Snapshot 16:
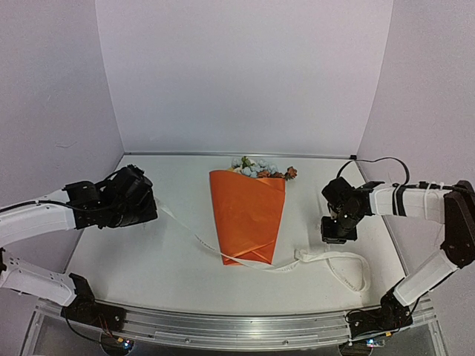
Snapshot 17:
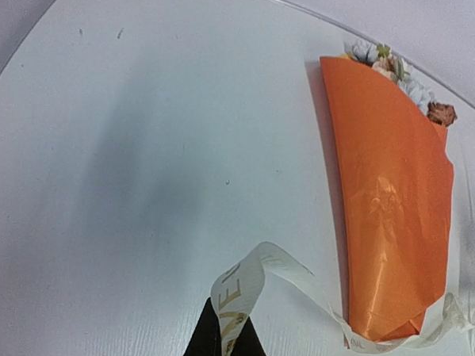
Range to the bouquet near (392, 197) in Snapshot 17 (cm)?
27.6 centimeters

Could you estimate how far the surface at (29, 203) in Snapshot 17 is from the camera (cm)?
22.4 centimeters

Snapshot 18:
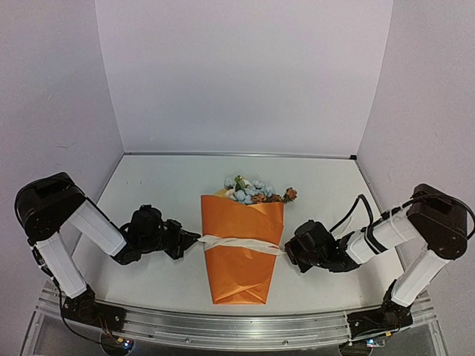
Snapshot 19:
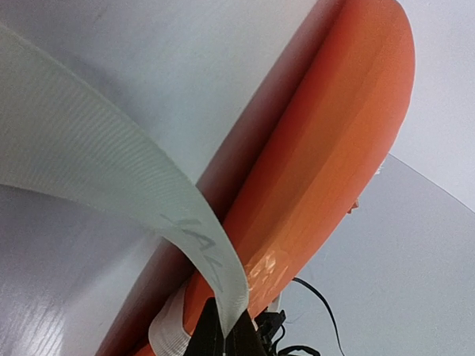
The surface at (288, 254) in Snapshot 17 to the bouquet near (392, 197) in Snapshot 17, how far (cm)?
13.7 centimeters

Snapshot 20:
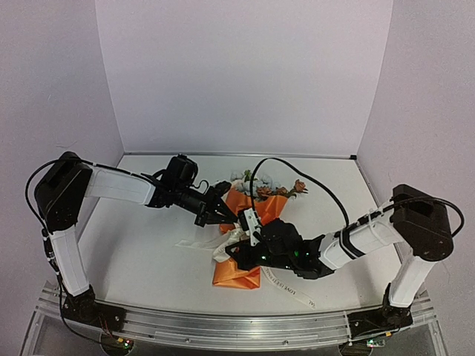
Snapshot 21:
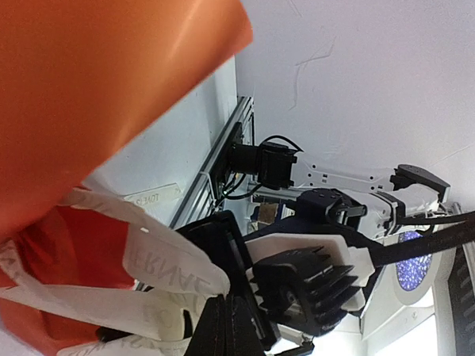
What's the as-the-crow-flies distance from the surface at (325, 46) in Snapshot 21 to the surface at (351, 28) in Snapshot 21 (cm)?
7.6 centimeters

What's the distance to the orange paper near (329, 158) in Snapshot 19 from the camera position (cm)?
11.6 centimeters

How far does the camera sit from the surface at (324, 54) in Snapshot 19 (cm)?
13.3 centimeters

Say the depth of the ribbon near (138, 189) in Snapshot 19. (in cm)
6.9 centimeters

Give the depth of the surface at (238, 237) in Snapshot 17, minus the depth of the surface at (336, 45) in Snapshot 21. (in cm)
-25.4 centimeters

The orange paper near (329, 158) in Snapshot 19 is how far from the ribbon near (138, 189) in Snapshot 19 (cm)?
8.3 centimeters

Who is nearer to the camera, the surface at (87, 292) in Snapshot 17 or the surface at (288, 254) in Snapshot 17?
the surface at (87, 292) in Snapshot 17

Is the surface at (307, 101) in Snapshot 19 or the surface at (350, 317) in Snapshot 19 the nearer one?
the surface at (307, 101) in Snapshot 19

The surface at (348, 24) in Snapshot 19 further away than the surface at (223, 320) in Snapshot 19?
yes

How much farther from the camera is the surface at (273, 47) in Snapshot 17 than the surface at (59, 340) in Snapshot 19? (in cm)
30.2 centimeters

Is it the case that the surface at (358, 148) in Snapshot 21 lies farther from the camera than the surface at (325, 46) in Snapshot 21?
yes

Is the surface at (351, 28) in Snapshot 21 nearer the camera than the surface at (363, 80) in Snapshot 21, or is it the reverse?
the surface at (351, 28) in Snapshot 21

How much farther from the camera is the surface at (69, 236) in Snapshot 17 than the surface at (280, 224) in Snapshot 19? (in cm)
11.1 centimeters

